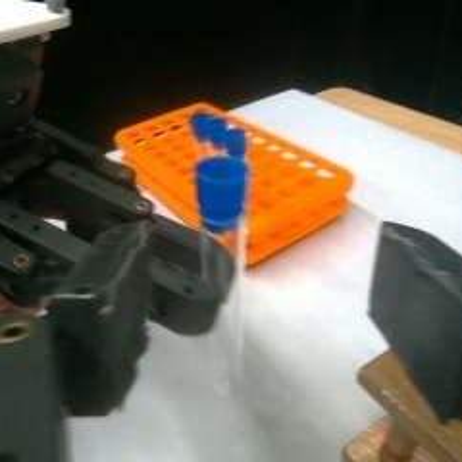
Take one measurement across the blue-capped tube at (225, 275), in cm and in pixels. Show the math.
True size ≈ 1.4 cm
Edges: (203, 275), (243, 275)
Apparent size = 243 − 203 = 40 px
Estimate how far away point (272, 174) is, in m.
0.365
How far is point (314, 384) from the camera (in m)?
0.256
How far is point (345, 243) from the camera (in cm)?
35.4
